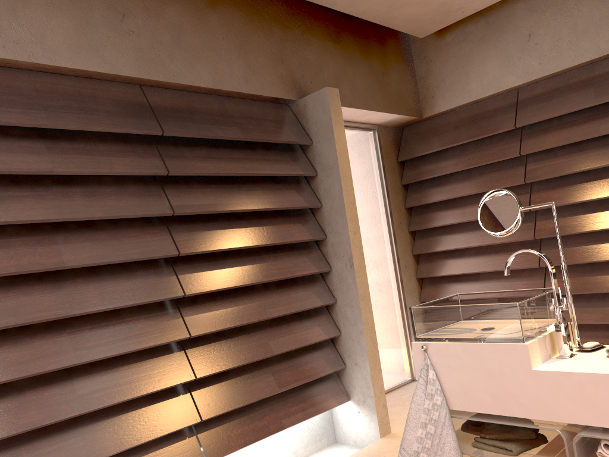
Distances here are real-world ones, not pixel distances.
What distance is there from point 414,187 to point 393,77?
883 millimetres

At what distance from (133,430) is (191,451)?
1.01 feet

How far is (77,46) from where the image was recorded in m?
2.31

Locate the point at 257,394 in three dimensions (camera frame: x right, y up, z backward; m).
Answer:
(-0.23, -0.82, -2.61)

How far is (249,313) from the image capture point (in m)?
2.67

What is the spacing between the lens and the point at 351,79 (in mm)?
3600

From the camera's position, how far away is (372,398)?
2.93m

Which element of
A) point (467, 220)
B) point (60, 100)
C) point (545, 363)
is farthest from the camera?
point (467, 220)

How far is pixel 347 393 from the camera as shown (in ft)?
10.1

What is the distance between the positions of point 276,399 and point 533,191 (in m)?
2.19

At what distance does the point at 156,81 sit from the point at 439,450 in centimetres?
204

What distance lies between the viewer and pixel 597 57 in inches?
127

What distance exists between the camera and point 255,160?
286cm

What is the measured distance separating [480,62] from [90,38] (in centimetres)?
266

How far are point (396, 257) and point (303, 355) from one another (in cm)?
143

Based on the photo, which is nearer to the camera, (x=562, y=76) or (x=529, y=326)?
(x=529, y=326)

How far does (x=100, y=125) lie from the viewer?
2.25m

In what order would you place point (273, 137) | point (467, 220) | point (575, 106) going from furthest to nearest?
1. point (467, 220)
2. point (575, 106)
3. point (273, 137)

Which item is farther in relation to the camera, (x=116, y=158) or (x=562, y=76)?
(x=562, y=76)

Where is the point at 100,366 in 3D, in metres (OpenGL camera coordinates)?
(-0.85, -0.57, -2.18)

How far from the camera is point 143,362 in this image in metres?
2.30

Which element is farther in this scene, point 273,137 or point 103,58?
point 273,137

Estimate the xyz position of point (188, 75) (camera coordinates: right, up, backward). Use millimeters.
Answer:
(-592, 777, -2685)
